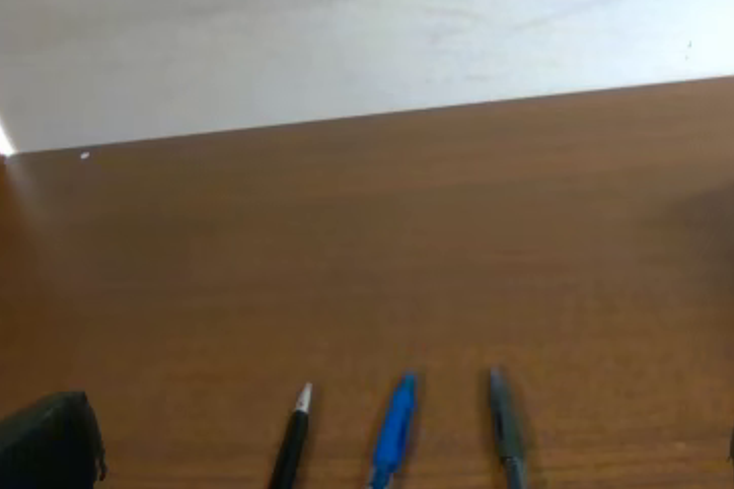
(1) Is it wrong to say that the blue pen located at (392, 443) sits left of the grey pen located at (509, 441) from the camera's point of view?
Solution: no
(2) If the grey pen located at (509, 441) and the black pen located at (292, 443) traded places in a tray, with the grey pen located at (509, 441) moving to where the black pen located at (292, 443) is, which way in the image would the grey pen located at (509, 441) move, left or right?
Solution: left
